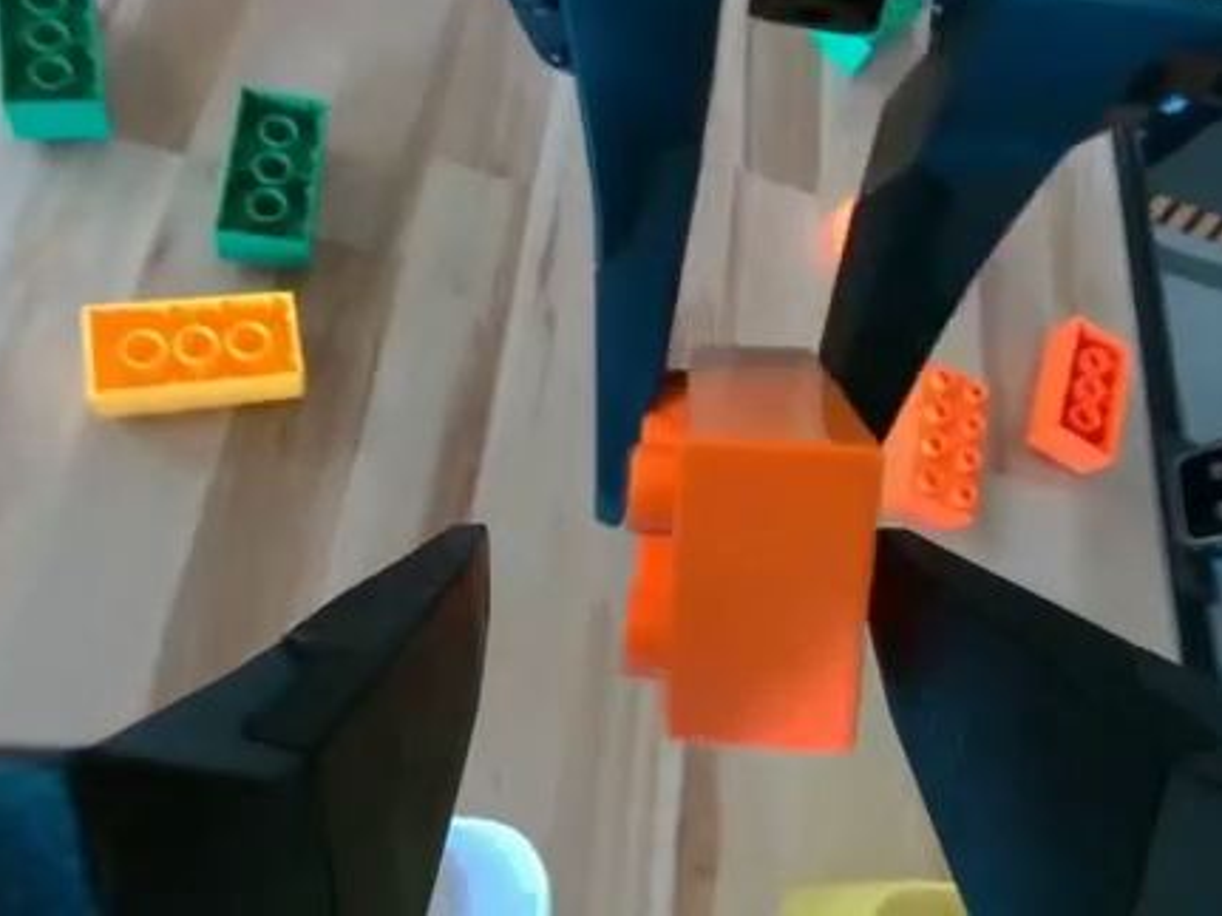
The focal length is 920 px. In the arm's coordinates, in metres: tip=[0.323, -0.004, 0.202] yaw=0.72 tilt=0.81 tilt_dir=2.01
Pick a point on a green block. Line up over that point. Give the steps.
Green block: pixel (46, 18)
Going straight down, the gripper lands at: (695, 574)
Error right in the image ≈ -0.169 m
Error up in the image ≈ 0.237 m
Image right, in the arm's axes = (cos(yaw), sin(yaw)) = (cos(0.72), sin(0.72)) = (0.752, 0.659)
Image up, in the arm's axes = (-sin(yaw), cos(yaw)) = (-0.659, 0.752)
Move = error right × image right + error up × image up = -0.169 × (0.752, 0.659) + 0.237 × (-0.659, 0.752) = (-0.283, 0.067) m
Goal = tip + move = (0.323, -0.004) + (-0.283, 0.067) = (0.040, 0.063) m
Distance to move = √((-0.283)² + 0.067²) = 0.291 m
Lined up before moving (within 0.02 m)? 0.291 ≥ 0.02, so no
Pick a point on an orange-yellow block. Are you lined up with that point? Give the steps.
Orange-yellow block: pixel (185, 353)
Going straight down, the gripper lands at: (695, 574)
Error right in the image ≈ -0.100 m
Error up in the image ≈ 0.115 m
Image right, in the arm's axes = (cos(yaw), sin(yaw)) = (cos(0.72), sin(0.72)) = (0.752, 0.659)
Image up, in the arm's axes = (-sin(yaw), cos(yaw)) = (-0.659, 0.752)
Move = error right × image right + error up × image up = -0.100 × (0.752, 0.659) + 0.115 × (-0.659, 0.752) = (-0.151, 0.021) m
Goal = tip + move = (0.323, -0.004) + (-0.151, 0.021) = (0.172, 0.017) m
Distance to move = √((-0.151)² + 0.021²) = 0.152 m
Lined up (within 0.02 m)? 0.152 ≥ 0.02, so no
